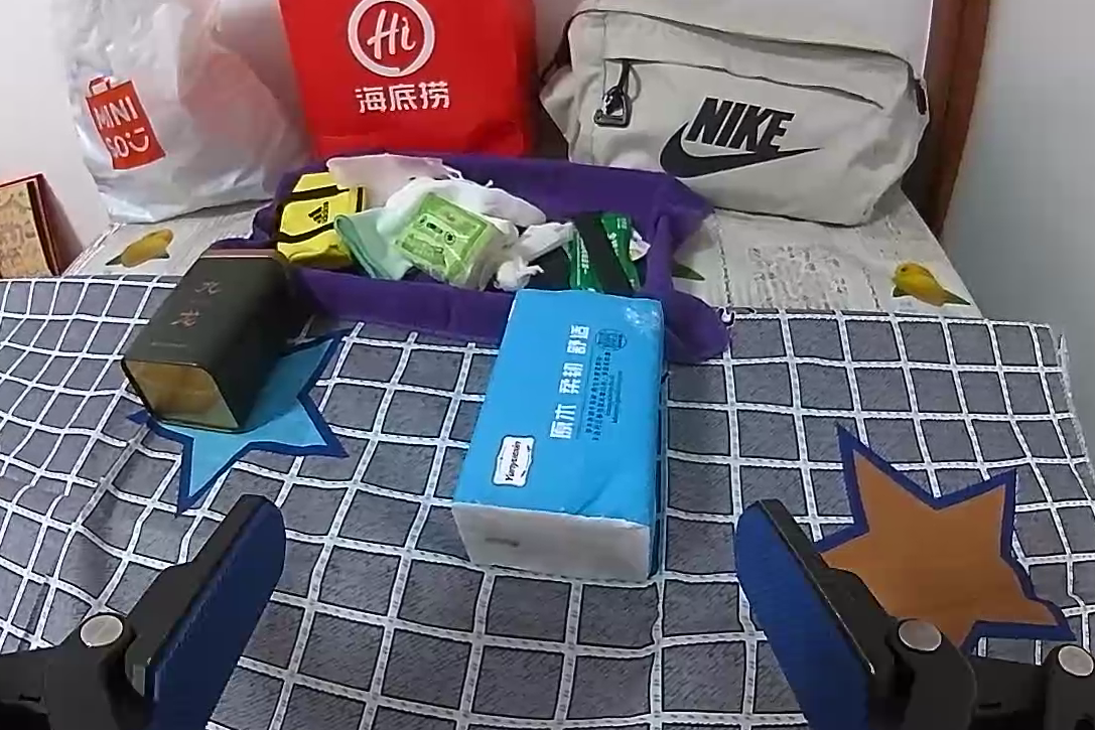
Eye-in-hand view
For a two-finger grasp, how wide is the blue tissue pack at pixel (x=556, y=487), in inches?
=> 3.4 inches
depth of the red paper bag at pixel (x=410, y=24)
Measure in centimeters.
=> 50.9 centimeters
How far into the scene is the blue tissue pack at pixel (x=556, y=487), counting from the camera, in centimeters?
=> 26.2 centimeters
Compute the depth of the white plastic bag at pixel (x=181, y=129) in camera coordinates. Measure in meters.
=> 0.514 meters
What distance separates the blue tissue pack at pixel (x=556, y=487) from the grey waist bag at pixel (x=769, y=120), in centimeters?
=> 39.3 centimeters
